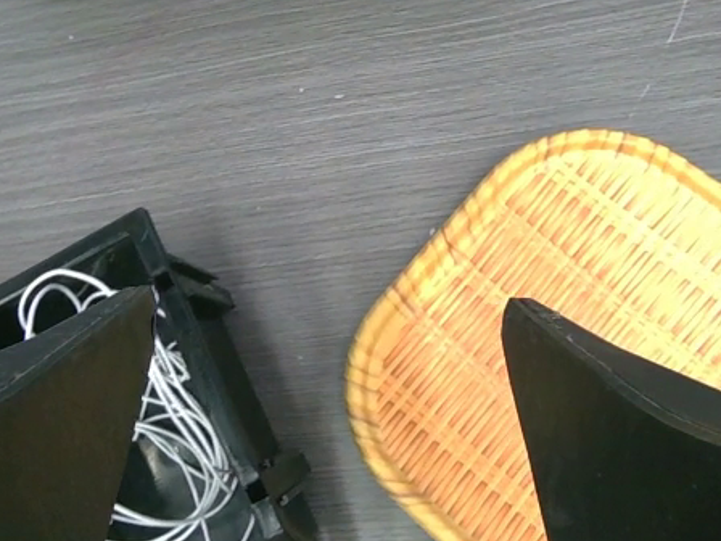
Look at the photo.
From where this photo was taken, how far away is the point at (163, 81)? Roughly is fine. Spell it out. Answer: Three hundred fifty-five millimetres
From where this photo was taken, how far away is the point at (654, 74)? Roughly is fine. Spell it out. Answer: Three hundred seventeen millimetres
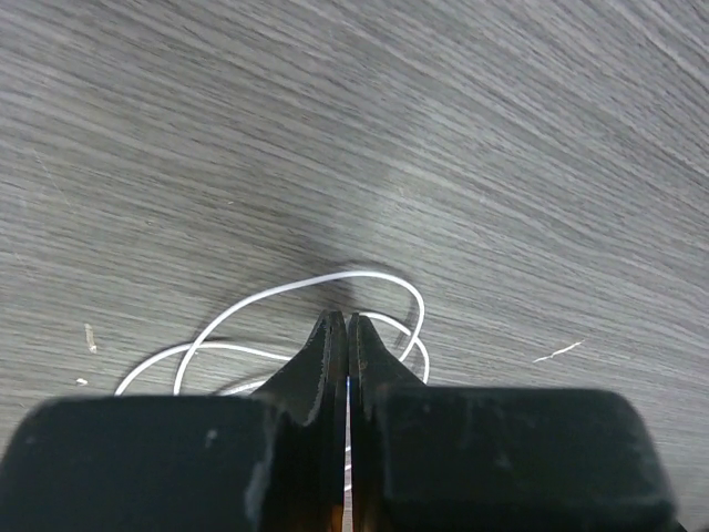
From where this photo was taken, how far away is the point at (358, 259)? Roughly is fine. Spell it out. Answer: One hundred forty-seven millimetres
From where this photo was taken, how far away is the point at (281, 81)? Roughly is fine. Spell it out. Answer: One hundred fifteen millimetres
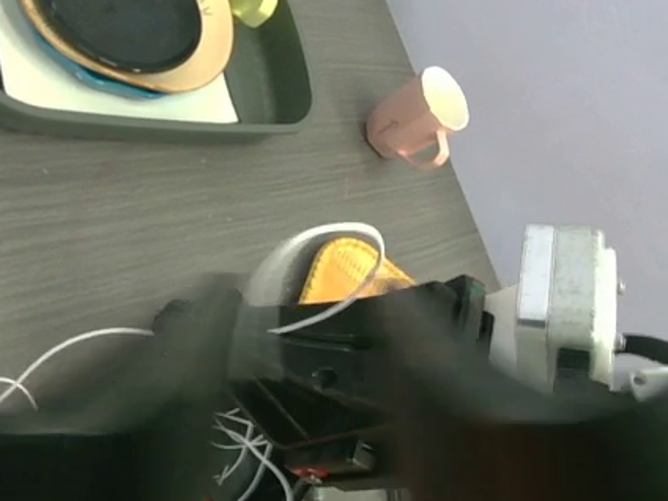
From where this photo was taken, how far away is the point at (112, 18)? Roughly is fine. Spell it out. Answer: Five hundred thirteen millimetres
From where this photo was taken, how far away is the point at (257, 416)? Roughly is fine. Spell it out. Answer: Two hundred seventy-seven millimetres
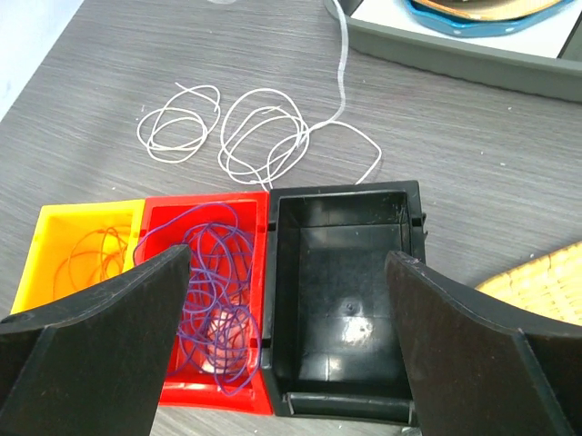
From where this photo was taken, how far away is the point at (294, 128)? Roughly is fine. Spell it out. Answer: Four hundred eleven millimetres
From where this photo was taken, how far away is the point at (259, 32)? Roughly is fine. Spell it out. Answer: Four hundred seventy-seven millimetres
